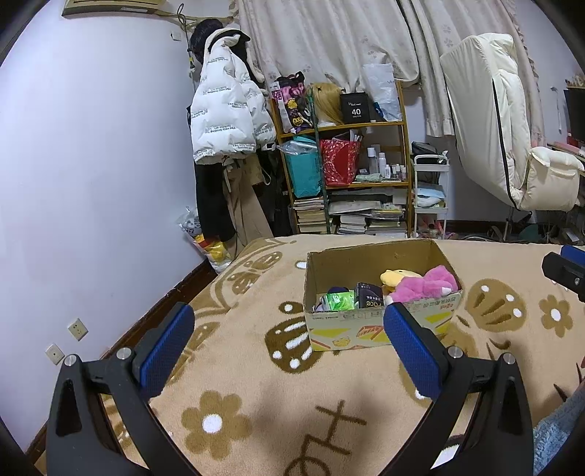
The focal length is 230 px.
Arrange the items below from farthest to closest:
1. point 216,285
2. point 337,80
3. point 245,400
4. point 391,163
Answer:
point 391,163
point 337,80
point 216,285
point 245,400

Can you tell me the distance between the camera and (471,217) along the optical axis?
1182mm

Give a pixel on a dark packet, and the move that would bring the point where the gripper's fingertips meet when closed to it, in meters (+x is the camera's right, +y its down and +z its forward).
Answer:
(369, 294), offset (0.121, 0.049, 0.189)

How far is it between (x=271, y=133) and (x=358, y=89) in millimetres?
549

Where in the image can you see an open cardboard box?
(380, 325)

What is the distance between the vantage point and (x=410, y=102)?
40.84 inches

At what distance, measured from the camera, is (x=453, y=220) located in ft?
4.117

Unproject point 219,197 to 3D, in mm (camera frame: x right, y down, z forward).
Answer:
(-375, -222, 1152)

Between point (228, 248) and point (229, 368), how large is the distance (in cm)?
102.5

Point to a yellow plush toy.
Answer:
[396,276]

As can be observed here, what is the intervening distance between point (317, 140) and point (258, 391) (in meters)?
1.085

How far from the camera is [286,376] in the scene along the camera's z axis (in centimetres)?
31.0

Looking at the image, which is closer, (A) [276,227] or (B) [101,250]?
(B) [101,250]

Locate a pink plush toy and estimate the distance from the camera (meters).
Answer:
(426, 286), 0.266 meters

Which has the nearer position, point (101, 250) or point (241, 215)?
point (101, 250)

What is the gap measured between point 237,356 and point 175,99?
1479 mm

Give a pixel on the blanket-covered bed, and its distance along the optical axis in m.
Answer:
[255, 395], 0.284 m

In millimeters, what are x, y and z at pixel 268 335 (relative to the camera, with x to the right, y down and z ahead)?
(-38, 176, 388)

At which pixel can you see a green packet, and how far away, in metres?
[339, 300], 0.330 metres

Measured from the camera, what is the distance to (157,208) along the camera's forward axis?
1.107 m

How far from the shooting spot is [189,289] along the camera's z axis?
4.298ft

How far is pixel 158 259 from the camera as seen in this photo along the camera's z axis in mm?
1122

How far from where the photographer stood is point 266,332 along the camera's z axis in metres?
0.395
